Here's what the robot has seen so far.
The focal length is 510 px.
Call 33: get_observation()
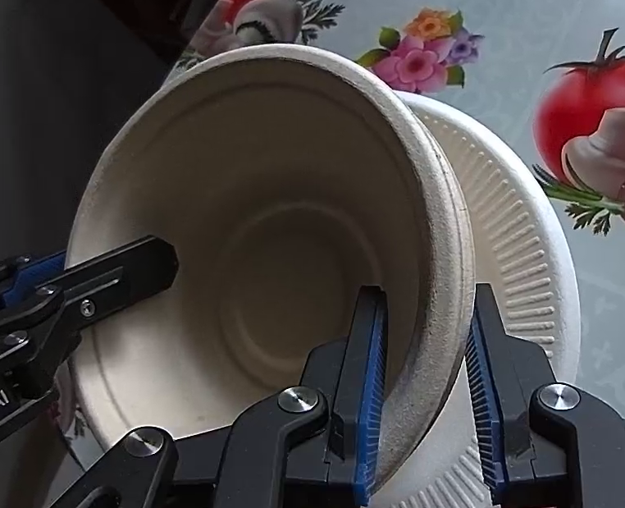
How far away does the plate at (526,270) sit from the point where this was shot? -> ~13.7 centimetres
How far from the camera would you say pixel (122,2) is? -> ~88.7 centimetres
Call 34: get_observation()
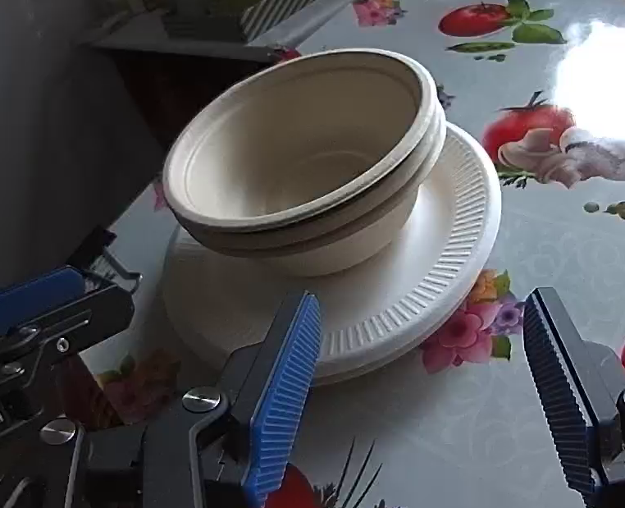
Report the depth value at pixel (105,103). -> ~105.9 centimetres
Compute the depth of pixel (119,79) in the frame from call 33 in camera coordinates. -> ~102.1 centimetres
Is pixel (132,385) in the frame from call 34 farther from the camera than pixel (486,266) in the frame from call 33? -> yep
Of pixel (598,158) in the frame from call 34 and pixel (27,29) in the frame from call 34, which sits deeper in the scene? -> pixel (27,29) in the frame from call 34
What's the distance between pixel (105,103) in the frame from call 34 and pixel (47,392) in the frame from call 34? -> ~106.8 centimetres
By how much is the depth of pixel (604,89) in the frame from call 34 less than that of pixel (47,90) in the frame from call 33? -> 64.5 centimetres
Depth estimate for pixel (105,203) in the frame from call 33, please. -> ~16.1 centimetres
